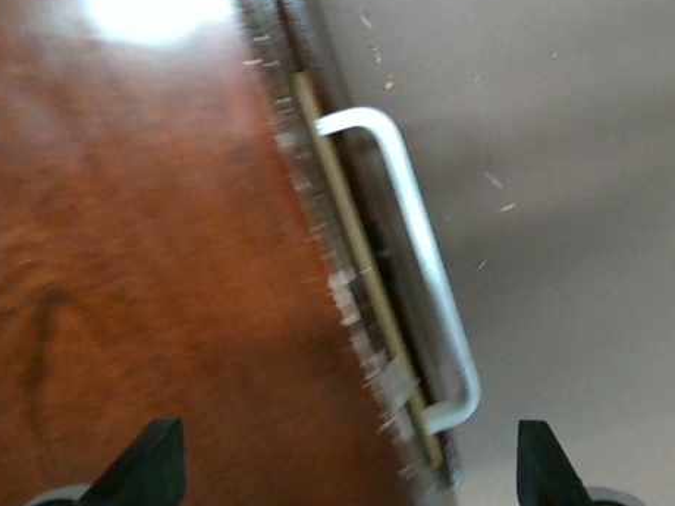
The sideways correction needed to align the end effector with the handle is 4.0 cm right.
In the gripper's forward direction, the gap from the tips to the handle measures 12.1 cm.
